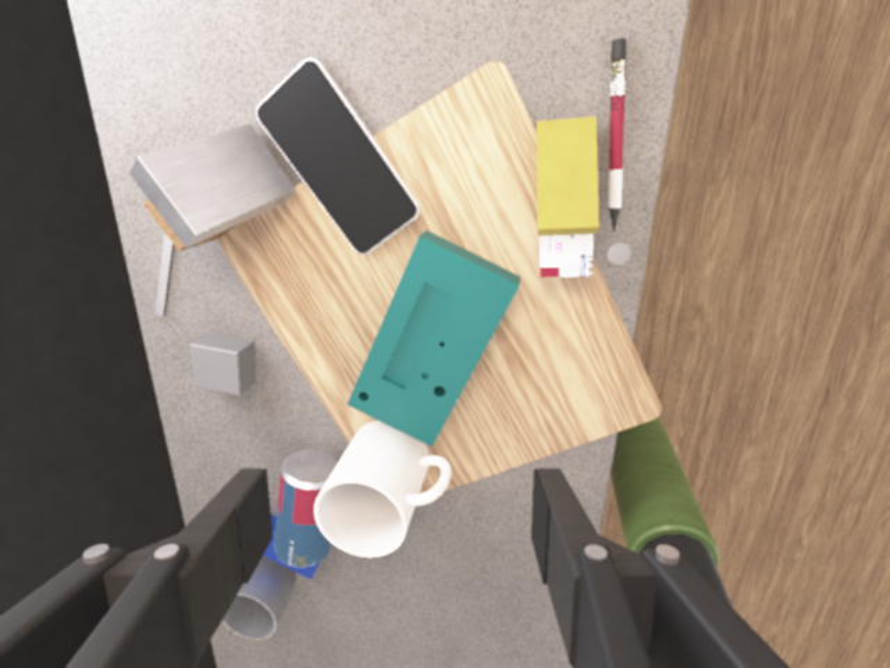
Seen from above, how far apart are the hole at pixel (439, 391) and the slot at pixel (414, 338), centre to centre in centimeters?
5.9cm.
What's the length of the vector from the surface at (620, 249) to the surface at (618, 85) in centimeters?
13.1cm.
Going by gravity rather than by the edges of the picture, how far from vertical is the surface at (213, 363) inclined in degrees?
90°.
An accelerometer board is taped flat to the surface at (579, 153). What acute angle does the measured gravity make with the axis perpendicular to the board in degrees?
31°.
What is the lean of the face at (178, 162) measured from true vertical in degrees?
26°.
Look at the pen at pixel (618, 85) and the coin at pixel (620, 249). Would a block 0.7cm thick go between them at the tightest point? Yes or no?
Yes.
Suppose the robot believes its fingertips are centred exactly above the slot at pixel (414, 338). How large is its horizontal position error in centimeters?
10.1cm.
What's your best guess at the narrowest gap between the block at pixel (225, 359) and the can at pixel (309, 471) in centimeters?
8.7cm.
